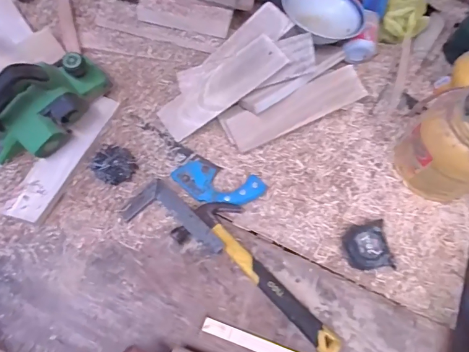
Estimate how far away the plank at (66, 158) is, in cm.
71.5
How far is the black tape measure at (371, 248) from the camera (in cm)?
68.6
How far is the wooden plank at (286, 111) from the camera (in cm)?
75.1
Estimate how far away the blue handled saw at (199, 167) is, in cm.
73.6
